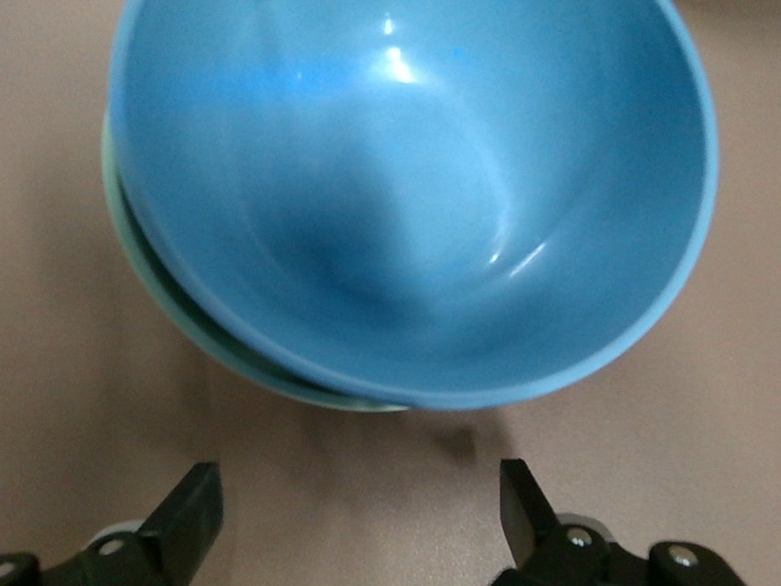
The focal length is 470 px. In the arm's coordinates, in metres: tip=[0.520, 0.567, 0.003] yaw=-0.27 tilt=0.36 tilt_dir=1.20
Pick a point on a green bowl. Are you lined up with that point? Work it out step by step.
Green bowl: pixel (179, 308)
Where the gripper would land: (362, 464)
Gap right in the picture: about -0.051 m
Gap up in the picture: about 0.048 m
Picture right, in the arm's axes = (cos(yaw), sin(yaw)) = (cos(-0.27), sin(-0.27)) = (0.964, -0.267)
Picture up, in the arm's axes = (-sin(yaw), cos(yaw)) = (0.267, 0.964)
Move = gap right * picture right + gap up * picture up = -0.051 * (0.964, -0.267) + 0.048 * (0.267, 0.964) = (-0.036, 0.060) m
Target = tip + move = (0.520, 0.567) + (-0.036, 0.060) = (0.484, 0.627) m
Distance to move = sqrt((-0.036)^2 + 0.060^2) = 0.070 m
Lined up (within 0.02 m)? 0.070 >= 0.02, so no
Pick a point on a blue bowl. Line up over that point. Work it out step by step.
Blue bowl: pixel (437, 204)
Where the gripper would land: (362, 464)
Gap right in the picture: about 0.029 m
Gap up in the picture: about 0.095 m
Picture right, in the arm's axes = (cos(yaw), sin(yaw)) = (cos(-0.27), sin(-0.27)) = (0.964, -0.267)
Picture up, in the arm's axes = (-sin(yaw), cos(yaw)) = (0.267, 0.964)
Move = gap right * picture right + gap up * picture up = 0.029 * (0.964, -0.267) + 0.095 * (0.267, 0.964) = (0.053, 0.084) m
Target = tip + move = (0.520, 0.567) + (0.053, 0.084) = (0.573, 0.651) m
Distance to move = sqrt(0.053^2 + 0.084^2) = 0.099 m
Lined up already (within 0.02 m)? 0.099 >= 0.02, so no
